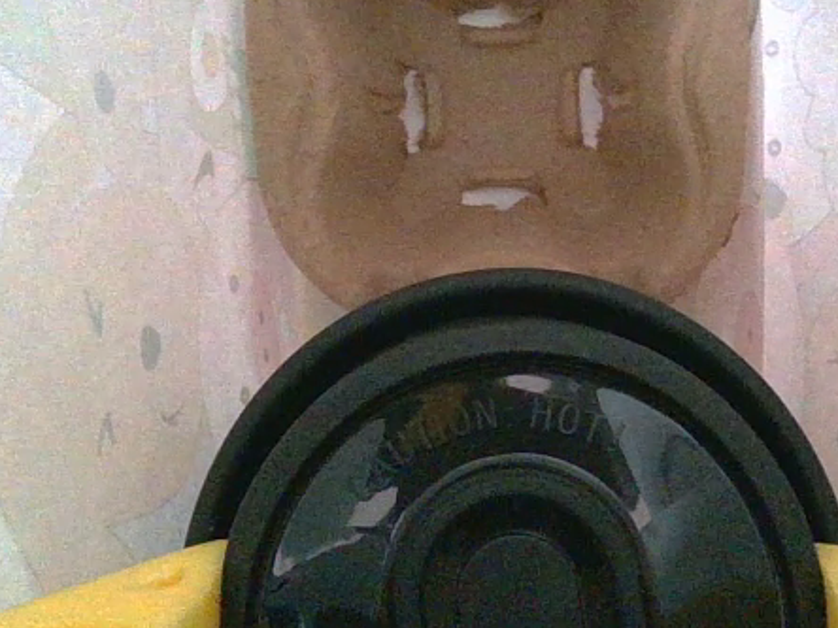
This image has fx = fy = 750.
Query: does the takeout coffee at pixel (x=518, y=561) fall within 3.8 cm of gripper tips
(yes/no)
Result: yes
